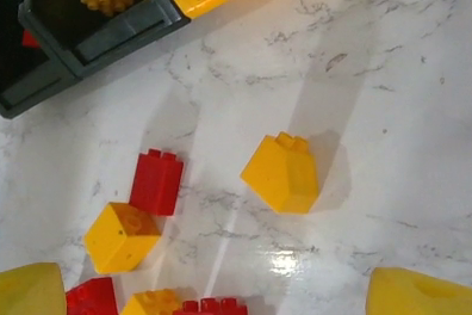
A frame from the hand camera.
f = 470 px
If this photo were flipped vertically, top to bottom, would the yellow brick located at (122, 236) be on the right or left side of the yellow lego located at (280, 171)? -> Left.
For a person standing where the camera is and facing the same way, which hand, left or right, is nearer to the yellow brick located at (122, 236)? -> Left.
